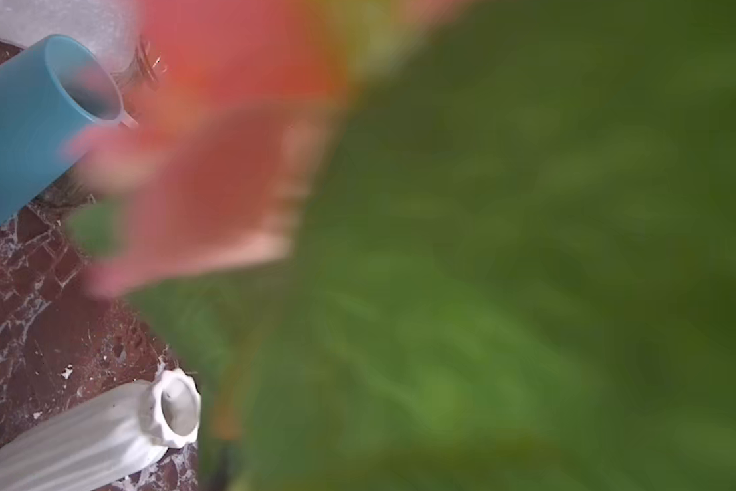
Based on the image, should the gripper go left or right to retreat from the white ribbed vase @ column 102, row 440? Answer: Right.
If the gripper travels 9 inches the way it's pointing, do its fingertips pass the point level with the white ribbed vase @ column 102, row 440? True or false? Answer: True.
